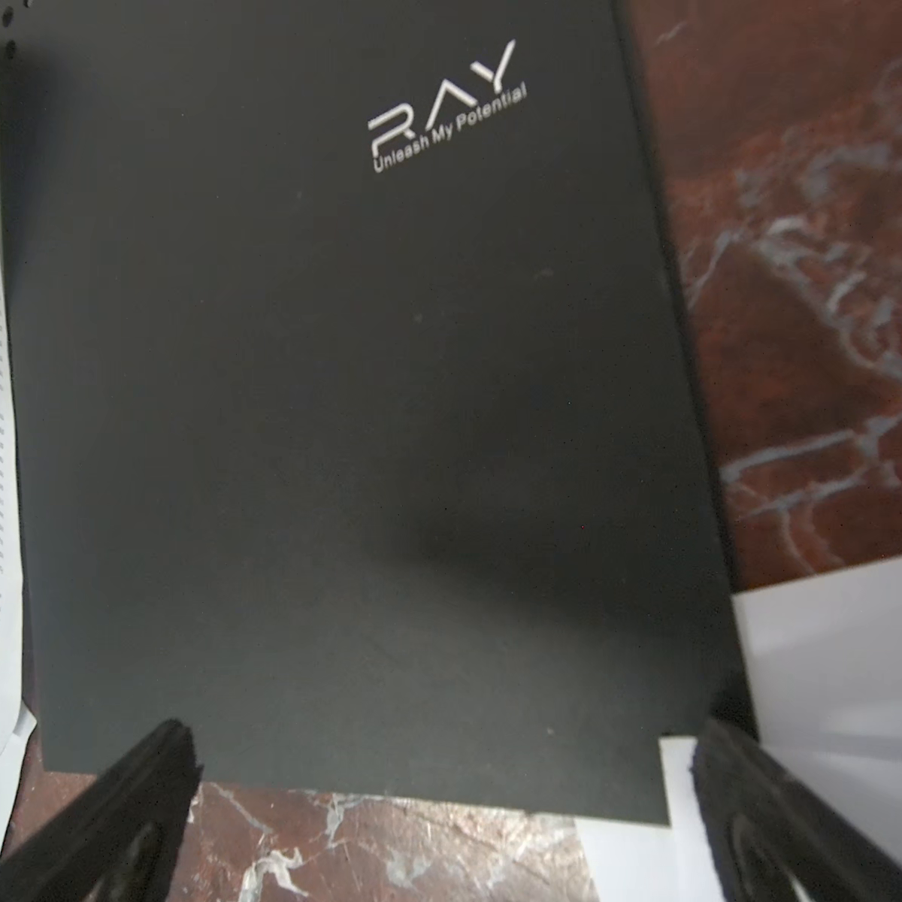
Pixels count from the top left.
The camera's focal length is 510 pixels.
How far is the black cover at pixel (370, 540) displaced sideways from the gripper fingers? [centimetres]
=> Left by 1.7 centimeters
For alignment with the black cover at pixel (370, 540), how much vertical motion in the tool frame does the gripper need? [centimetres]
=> Up by 0.6 centimeters
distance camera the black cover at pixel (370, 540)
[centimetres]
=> 13.8 centimeters
